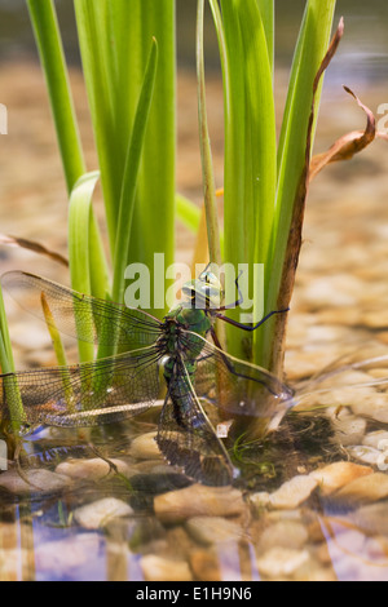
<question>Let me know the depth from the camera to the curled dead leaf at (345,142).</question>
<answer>11.0 in</answer>
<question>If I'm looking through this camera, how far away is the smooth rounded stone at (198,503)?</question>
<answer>10.5 in</answer>
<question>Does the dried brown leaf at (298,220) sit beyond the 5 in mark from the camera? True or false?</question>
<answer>True</answer>
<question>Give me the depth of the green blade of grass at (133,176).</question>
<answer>11.1 in</answer>
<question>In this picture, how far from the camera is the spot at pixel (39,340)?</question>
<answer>15.0 in</answer>
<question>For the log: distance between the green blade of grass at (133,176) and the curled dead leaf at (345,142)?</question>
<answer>2.5 in</answer>
